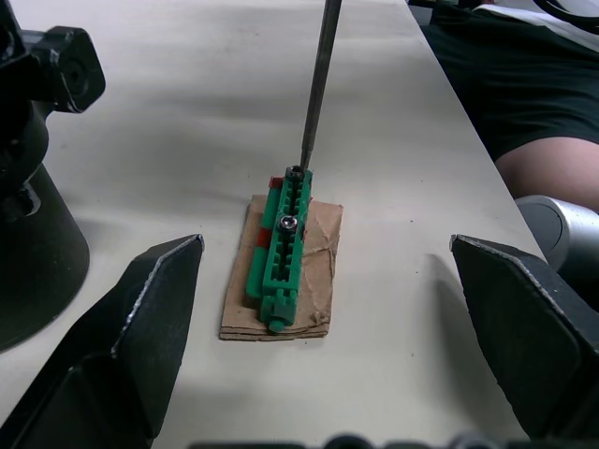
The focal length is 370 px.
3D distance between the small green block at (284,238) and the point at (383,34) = 196 mm
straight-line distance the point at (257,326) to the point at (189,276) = 22 mm
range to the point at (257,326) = 90 mm
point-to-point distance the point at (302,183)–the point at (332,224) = 16 mm
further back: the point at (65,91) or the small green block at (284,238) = the small green block at (284,238)
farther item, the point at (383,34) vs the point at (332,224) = the point at (383,34)
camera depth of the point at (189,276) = 94 mm
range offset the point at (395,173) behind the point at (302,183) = 24 mm
